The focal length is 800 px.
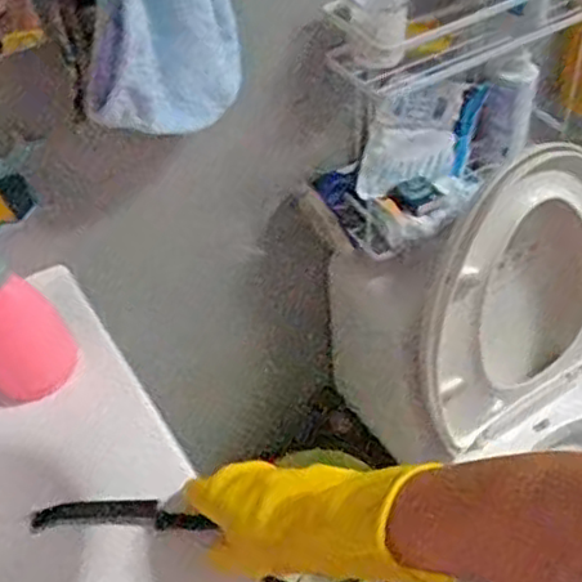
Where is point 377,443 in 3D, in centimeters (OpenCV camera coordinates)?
(14.3, 25.0, 132.8)

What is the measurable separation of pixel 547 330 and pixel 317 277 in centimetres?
37.0

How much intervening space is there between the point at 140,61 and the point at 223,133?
0.270 m

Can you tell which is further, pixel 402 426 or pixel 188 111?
pixel 402 426

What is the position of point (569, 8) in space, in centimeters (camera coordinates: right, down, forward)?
(34.0, -34.5, 95.9)

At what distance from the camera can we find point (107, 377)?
0.785 meters

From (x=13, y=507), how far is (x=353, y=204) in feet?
1.742

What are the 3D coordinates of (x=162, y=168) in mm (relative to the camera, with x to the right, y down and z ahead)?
(-169, -163, 1060)

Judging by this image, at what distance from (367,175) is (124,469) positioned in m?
0.485

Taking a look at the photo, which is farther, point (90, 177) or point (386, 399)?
point (386, 399)

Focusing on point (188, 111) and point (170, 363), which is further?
point (170, 363)

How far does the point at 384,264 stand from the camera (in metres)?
1.071

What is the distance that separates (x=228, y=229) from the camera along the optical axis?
1121 mm

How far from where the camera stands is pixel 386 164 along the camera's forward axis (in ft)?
3.444

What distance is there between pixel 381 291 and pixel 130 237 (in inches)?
14.37

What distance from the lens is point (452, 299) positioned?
39.72 inches

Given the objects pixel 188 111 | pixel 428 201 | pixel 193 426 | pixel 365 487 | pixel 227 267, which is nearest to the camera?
pixel 365 487

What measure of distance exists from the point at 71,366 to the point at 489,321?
660mm

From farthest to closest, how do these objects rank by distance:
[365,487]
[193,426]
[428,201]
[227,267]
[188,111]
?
[193,426]
[227,267]
[428,201]
[188,111]
[365,487]

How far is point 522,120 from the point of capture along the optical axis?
1127 mm

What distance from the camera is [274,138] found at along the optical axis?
0.979m

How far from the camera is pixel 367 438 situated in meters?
1.328

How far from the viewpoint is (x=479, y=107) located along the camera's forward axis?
1.095 m
